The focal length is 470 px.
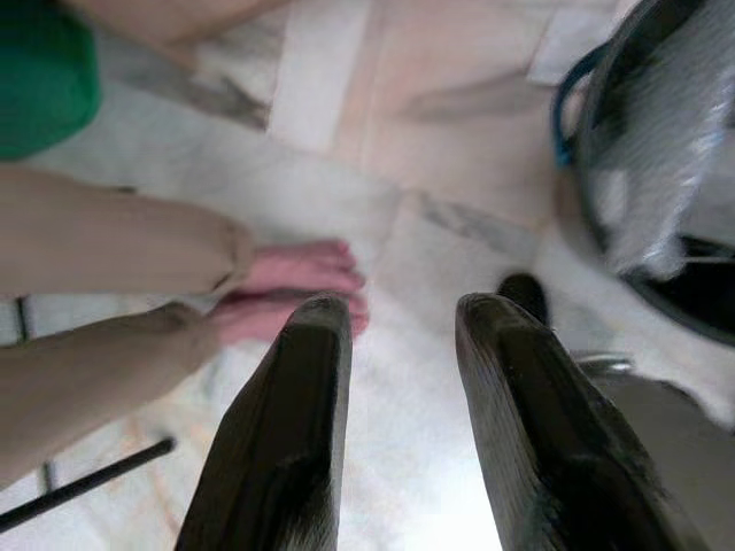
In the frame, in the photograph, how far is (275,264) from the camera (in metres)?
0.63

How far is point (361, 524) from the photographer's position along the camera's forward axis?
69.7 centimetres

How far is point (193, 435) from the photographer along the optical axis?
83.1 centimetres

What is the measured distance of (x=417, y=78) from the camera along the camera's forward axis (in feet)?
2.14

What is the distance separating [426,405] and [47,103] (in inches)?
31.78

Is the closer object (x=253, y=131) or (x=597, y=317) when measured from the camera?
(x=597, y=317)

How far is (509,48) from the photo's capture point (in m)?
0.62

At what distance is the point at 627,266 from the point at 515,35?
0.40 meters

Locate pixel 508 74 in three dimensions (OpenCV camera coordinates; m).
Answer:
(0.182, -0.263, 0.619)

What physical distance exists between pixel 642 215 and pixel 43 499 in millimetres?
871

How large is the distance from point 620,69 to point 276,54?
0.51 meters

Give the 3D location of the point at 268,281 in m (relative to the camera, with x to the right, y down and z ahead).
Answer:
(-0.137, 0.011, 0.631)

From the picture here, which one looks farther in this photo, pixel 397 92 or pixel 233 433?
pixel 397 92

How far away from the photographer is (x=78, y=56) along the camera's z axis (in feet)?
2.70

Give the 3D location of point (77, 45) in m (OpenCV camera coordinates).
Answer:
(-0.511, -0.398, 0.822)

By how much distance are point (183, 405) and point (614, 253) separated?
747 millimetres

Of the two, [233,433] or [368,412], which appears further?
[368,412]

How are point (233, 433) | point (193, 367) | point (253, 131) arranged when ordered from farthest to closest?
point (253, 131)
point (193, 367)
point (233, 433)

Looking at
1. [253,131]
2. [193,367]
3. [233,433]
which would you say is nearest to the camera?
[233,433]

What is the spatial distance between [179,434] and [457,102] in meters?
0.72

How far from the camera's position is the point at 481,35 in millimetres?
627

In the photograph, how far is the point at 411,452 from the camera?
660 mm

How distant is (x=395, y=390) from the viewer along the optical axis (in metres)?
0.67
